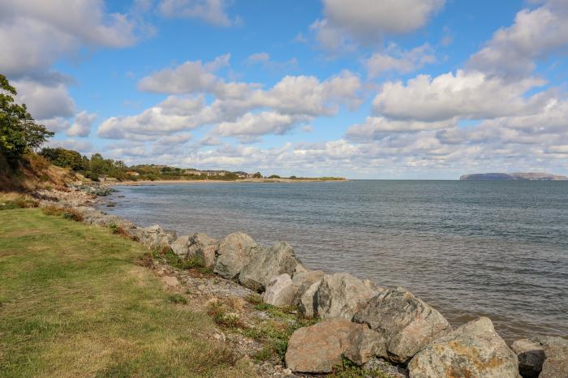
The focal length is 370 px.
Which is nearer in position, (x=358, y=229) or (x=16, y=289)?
(x=16, y=289)

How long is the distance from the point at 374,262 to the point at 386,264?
3.39ft

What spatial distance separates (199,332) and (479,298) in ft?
49.7

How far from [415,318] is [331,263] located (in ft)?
52.1

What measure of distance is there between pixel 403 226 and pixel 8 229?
41570 millimetres

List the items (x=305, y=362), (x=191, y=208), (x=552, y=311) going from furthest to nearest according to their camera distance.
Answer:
(x=191, y=208) → (x=552, y=311) → (x=305, y=362)

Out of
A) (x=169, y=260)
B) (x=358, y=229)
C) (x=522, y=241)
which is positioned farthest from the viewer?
(x=358, y=229)

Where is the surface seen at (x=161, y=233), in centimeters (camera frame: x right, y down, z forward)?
(-939, 340, 2859)

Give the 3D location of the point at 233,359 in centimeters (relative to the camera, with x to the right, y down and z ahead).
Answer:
(-135, 453, 988)

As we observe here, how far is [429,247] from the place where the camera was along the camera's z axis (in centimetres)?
3416

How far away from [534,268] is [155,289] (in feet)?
85.4

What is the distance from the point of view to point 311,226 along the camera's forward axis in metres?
47.6

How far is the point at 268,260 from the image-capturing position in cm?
1925

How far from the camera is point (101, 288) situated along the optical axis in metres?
14.8

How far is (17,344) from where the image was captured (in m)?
9.80

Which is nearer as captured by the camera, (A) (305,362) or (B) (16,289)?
(A) (305,362)

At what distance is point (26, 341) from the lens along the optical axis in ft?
32.7

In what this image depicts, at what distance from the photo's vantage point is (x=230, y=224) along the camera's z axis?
49062 millimetres

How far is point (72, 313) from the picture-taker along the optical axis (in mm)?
11992

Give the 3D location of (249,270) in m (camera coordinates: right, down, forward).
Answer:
(-1.77, 4.19, 19.11)

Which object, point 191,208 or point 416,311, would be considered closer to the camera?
point 416,311

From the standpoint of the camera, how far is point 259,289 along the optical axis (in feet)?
60.3

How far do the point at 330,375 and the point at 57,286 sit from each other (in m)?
11.3
